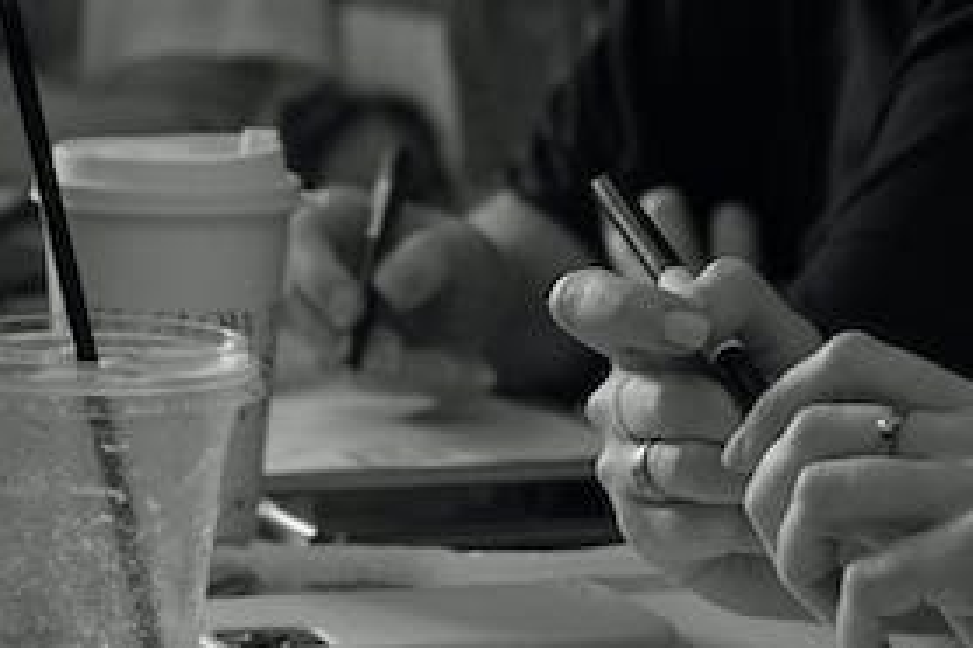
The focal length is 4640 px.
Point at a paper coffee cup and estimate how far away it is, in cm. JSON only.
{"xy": [190, 250], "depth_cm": 137.6}
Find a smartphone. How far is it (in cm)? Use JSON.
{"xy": [425, 635], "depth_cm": 124.7}
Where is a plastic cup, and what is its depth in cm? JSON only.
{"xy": [85, 520], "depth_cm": 114.4}
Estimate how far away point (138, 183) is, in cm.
136.8
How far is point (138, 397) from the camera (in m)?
1.133
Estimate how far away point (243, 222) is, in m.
1.385
